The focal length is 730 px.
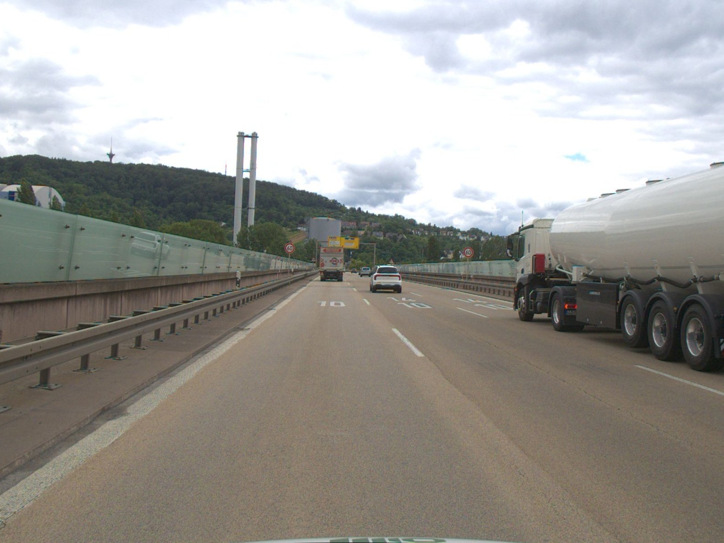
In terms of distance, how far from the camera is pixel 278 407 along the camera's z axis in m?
7.96

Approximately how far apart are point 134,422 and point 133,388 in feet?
5.16

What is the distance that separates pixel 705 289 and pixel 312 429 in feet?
29.5

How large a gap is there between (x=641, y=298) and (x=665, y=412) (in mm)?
6572

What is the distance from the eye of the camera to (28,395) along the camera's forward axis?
303 inches

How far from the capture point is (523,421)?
295 inches

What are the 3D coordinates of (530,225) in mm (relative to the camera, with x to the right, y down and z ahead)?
(5234, -1365, 22777)

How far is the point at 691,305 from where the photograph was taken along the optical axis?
1235cm

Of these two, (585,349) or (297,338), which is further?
(297,338)

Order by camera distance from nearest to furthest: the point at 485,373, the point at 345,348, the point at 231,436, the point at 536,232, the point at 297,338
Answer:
the point at 231,436
the point at 485,373
the point at 345,348
the point at 297,338
the point at 536,232

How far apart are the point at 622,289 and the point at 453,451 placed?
9.99 metres

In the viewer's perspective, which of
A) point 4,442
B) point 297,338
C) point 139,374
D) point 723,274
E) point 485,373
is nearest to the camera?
point 4,442

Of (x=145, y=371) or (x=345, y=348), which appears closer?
(x=145, y=371)

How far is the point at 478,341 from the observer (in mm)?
15812

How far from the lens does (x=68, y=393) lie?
7.91 meters

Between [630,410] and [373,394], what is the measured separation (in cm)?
295

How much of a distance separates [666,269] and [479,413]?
755cm

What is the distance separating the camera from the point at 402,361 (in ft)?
40.2

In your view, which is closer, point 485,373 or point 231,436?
point 231,436

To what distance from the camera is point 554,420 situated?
764cm

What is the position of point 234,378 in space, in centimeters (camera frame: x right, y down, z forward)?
(-176, 140, 1001)

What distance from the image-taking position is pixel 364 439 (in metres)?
6.53

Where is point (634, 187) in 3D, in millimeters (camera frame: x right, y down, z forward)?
(6292, -1845, 16961)
